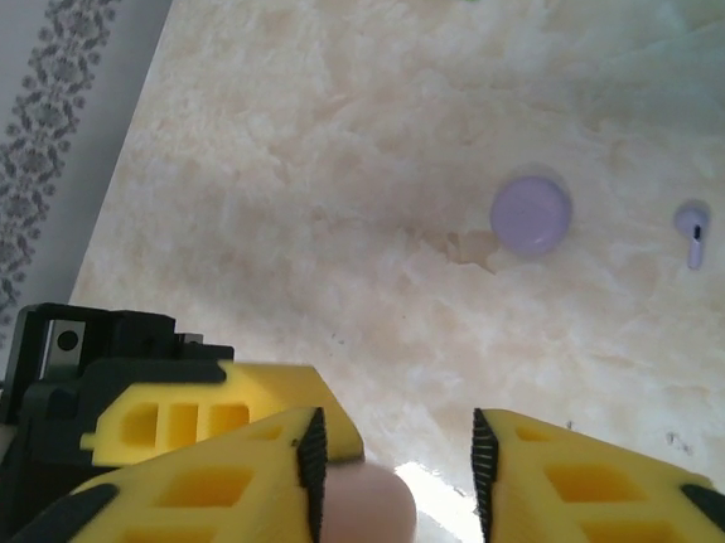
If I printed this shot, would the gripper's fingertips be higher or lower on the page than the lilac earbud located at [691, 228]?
In the shot, the gripper's fingertips appear lower than the lilac earbud located at [691, 228].
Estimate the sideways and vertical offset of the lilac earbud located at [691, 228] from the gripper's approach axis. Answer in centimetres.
Move 15.7 cm to the right and 3.4 cm down.
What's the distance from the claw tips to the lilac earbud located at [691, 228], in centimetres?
23.5 cm away.
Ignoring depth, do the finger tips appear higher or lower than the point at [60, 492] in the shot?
The finger tips are higher in the shot.
